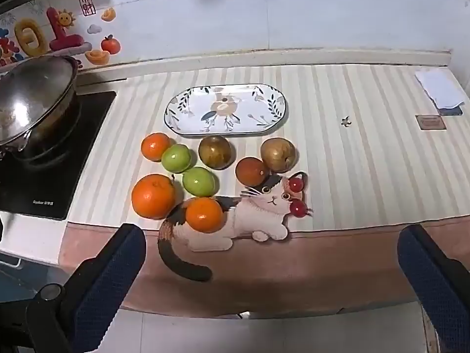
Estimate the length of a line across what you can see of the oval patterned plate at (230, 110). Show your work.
Real size ≈ 28.3 cm
Edge pixels: (165, 112), (286, 107)
Apparent size = sqrt((286 - 165)^2 + (112 - 107)^2) = 121 px
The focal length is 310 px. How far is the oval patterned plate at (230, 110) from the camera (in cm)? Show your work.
Distance from the camera = focal length * real size / apparent size = 310 * 28.3 / 121 = 72.5 cm
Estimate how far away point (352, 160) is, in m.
0.602
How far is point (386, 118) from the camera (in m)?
0.678
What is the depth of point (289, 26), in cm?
74.6
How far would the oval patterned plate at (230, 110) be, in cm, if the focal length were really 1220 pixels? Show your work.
Distance from the camera = focal length * real size / apparent size = 1220 * 28.3 / 121 = 285.3 cm
